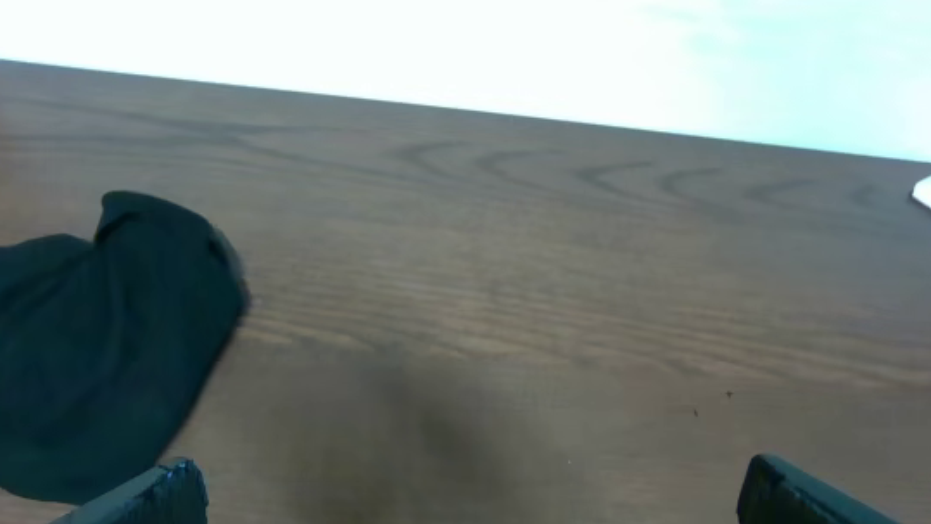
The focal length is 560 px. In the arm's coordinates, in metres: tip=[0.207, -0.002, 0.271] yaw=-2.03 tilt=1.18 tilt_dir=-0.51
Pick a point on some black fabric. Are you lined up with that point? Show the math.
Black fabric: at (68, 329)
Where the gripper would land, going straight down: below the image
Gap right in the image ≈ -0.234 m
Gap up in the image ≈ 0.181 m
Image right, in the arm's axes = (cos(yaw), sin(yaw)) = (cos(-2.03), sin(-2.03)) = (-0.443, -0.896)
Image up, in the arm's axes = (-sin(yaw), cos(yaw)) = (0.896, -0.443)
Move = gap right * image right + gap up * image up = -0.234 * (-0.443, -0.896) + 0.181 * (0.896, -0.443) = (0.266, 0.129) m
New position = tip + move = (0.207, -0.002) + (0.266, 0.129) = (0.473, 0.127) m
Length of the move = sqrt(0.266^2 + 0.129^2) = 0.296 m
Lined up (within 0.02 m)? 0.296 >= 0.02, so no
